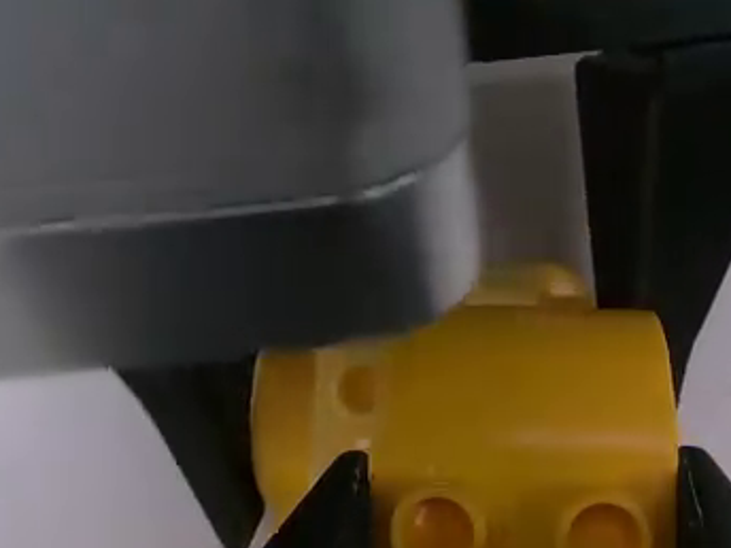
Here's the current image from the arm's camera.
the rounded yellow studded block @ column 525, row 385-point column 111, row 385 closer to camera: rounded yellow studded block @ column 525, row 385
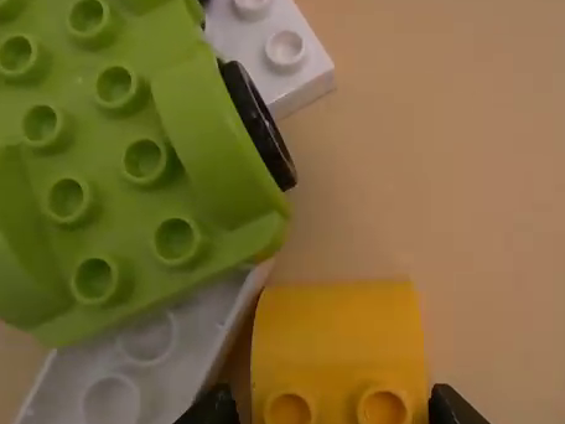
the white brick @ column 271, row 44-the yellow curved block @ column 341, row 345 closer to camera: yellow curved block
